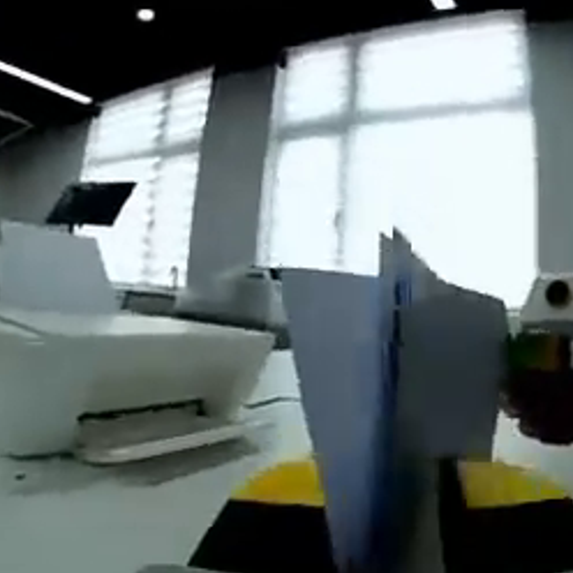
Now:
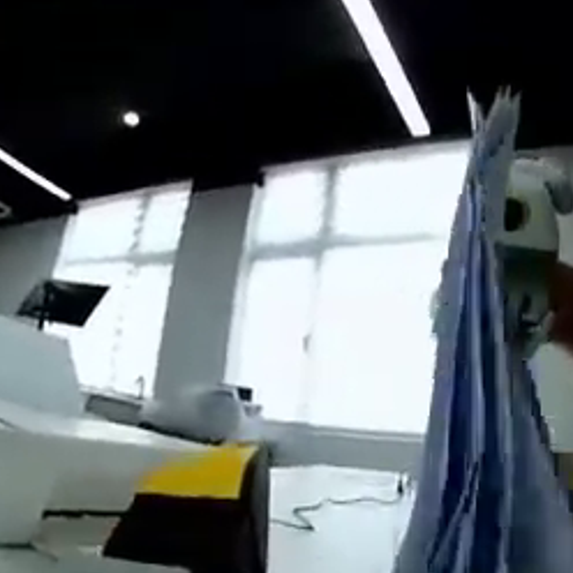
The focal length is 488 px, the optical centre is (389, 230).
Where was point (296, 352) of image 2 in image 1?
[328, 229]
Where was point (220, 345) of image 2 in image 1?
[251, 228]
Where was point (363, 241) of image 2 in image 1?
[392, 115]
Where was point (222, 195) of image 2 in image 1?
[245, 79]
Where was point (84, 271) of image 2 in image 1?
[110, 170]
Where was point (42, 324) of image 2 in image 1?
[72, 228]
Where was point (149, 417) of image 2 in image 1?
[183, 306]
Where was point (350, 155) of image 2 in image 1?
[373, 32]
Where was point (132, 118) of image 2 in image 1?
[146, 14]
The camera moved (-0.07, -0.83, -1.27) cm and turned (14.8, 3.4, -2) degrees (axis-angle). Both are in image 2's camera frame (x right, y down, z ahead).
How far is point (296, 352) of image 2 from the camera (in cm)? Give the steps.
Same point in image 1: (328, 229)
Lens distortion: small
With the camera's turn undone = (328, 229) rotated by (-14.8, -3.4, 2) degrees = (293, 356)
Shift in y = 356 - 352 = 4 px, too small to triangulate
Depth by eye: about 290.4 cm
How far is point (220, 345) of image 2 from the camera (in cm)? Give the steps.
Same point in image 1: (251, 228)
Lens distortion: too large to triangulate
Depth by eye: about 299.1 cm
